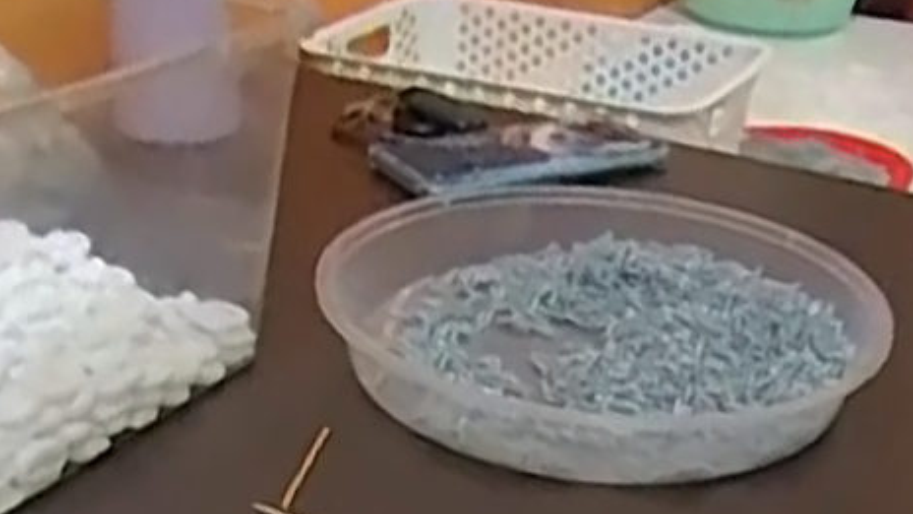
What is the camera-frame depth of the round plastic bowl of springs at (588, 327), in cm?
61.2
